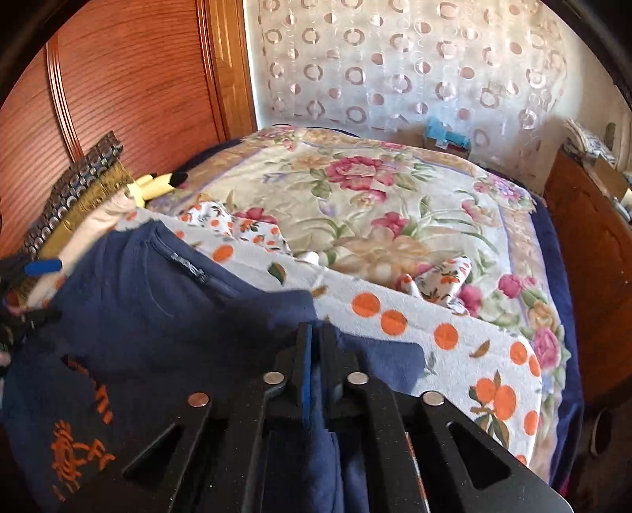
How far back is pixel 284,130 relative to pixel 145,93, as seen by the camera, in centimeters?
52.6 centimetres

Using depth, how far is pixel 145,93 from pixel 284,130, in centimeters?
71.2 centimetres

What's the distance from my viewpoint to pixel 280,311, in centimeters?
15.4 centimetres

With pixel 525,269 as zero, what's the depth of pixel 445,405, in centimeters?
-46.0 centimetres

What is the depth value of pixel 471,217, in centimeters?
66.2 centimetres

